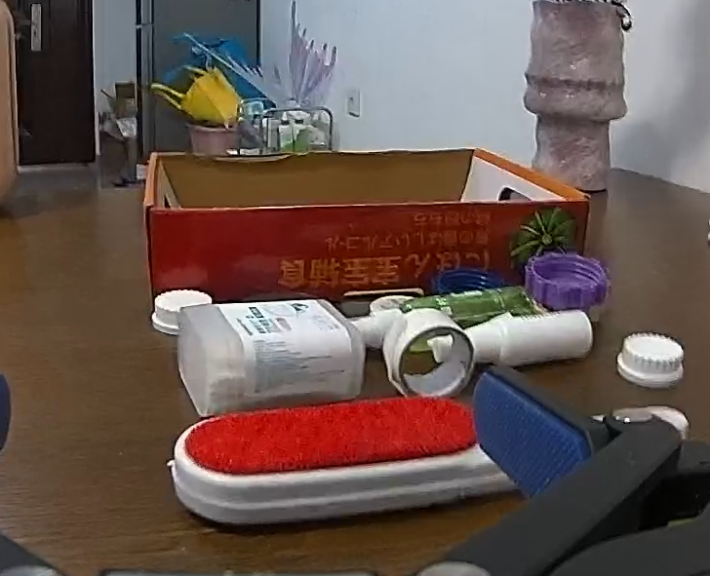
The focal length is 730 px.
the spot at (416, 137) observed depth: 1879 millimeters
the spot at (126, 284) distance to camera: 534 millimeters
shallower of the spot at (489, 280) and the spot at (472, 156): the spot at (489, 280)
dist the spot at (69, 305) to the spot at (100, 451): 196 millimeters
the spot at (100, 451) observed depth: 323 millimeters
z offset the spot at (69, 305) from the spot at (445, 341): 66 millimeters
